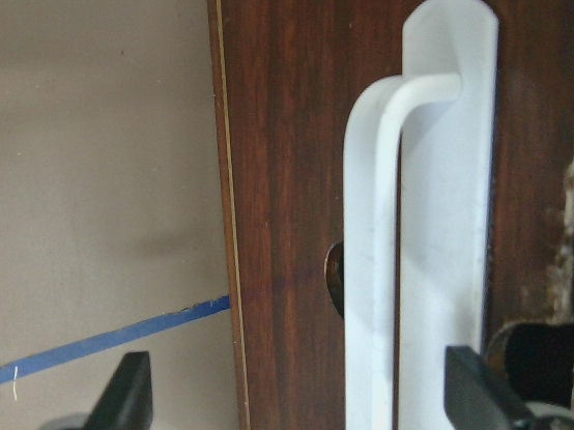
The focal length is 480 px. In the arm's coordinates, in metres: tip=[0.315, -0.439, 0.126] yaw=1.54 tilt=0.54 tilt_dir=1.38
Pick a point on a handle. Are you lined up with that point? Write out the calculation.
Handle: at (449, 38)
Where the gripper would land: (160, 250)
Gap right in the image ≈ 0.033 m
Gap up in the image ≈ 0.101 m
Image right, in the arm's axes = (cos(yaw), sin(yaw)) = (cos(1.54), sin(1.54)) = (0.031, 1.000)
Image up, in the arm's axes = (-sin(yaw), cos(yaw)) = (-1.000, 0.031)
Move = gap right · image right + gap up · image up = 0.033 · (0.031, 1.000) + 0.101 · (-1.000, 0.031) = (-0.100, 0.036) m
Goal = tip + move = (0.315, -0.439) + (-0.100, 0.036) = (0.215, -0.403) m
Length of the move = √((-0.100)² + 0.036²) = 0.106 m
Lined up (within 0.02 m)? 0.106 ≥ 0.02, so no
